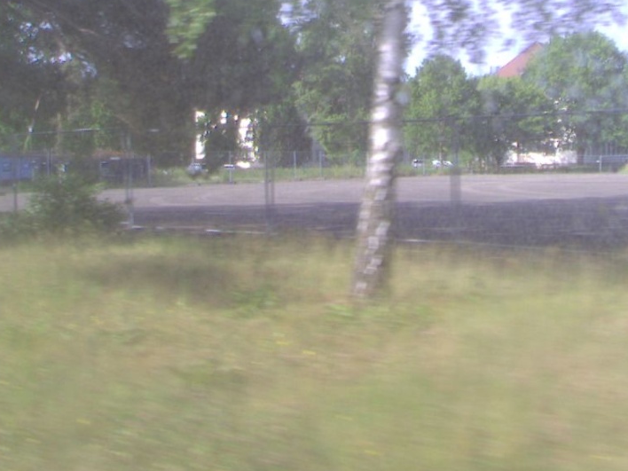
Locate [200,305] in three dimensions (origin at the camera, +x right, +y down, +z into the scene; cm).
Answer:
(-101, 59, 786)

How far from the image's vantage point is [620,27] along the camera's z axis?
25.7 ft

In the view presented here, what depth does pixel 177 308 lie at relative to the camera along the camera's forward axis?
7.64m

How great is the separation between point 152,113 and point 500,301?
28.1ft

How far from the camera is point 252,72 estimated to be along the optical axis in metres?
12.0

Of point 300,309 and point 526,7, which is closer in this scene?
point 300,309

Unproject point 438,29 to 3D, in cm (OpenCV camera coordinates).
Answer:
(123, -194, 840)

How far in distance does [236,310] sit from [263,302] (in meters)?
0.31

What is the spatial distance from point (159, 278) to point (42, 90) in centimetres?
1217

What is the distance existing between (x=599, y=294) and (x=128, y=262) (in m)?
5.10

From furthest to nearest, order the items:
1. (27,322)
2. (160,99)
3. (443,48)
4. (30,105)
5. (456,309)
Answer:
1. (30,105)
2. (160,99)
3. (443,48)
4. (27,322)
5. (456,309)

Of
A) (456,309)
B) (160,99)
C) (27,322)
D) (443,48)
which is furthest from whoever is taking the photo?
(160,99)

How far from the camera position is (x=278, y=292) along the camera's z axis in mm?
8459

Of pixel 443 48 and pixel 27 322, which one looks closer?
pixel 27 322

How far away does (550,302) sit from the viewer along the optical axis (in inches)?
260

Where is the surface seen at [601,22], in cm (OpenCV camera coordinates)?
(267, -189, 789)

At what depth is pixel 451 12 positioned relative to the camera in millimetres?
8480

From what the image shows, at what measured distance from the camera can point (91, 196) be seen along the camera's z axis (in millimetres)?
15582

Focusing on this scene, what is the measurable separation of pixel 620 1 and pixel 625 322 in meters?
3.16

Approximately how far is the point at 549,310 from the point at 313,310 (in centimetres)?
177

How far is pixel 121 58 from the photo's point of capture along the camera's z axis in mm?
12138

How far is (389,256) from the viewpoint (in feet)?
22.9

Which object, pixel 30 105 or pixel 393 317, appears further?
pixel 30 105
